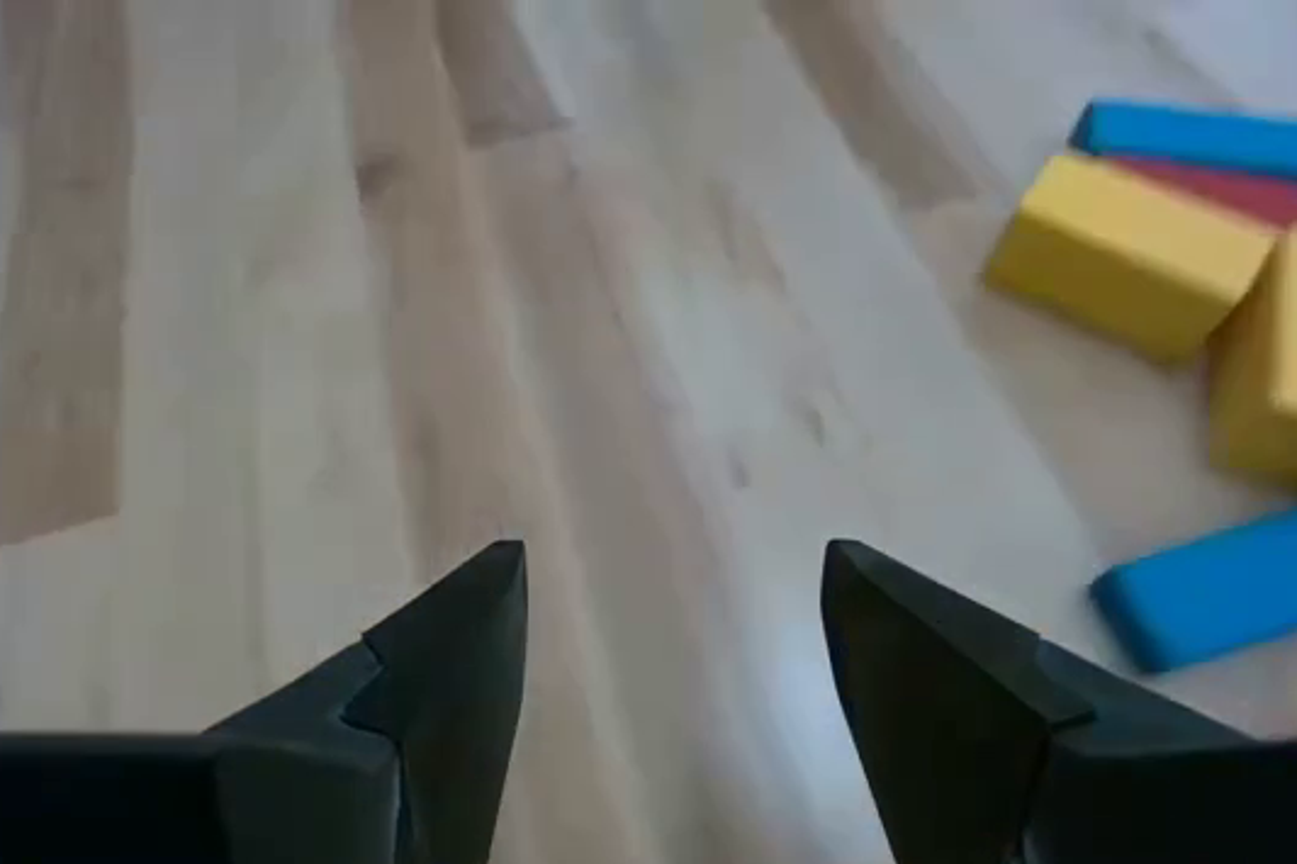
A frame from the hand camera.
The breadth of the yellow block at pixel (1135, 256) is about 4 cm.
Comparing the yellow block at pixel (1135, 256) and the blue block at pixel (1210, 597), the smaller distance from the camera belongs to the blue block.
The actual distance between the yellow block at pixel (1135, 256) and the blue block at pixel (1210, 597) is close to 9 cm.
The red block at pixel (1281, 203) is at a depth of 24 cm.
